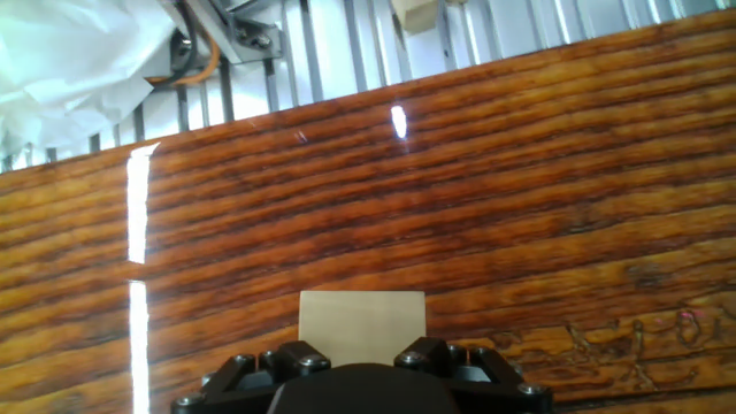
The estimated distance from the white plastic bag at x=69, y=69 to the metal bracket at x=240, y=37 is 13.3cm.
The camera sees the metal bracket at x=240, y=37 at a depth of 44.2cm.
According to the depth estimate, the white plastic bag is 39.3cm from the camera.
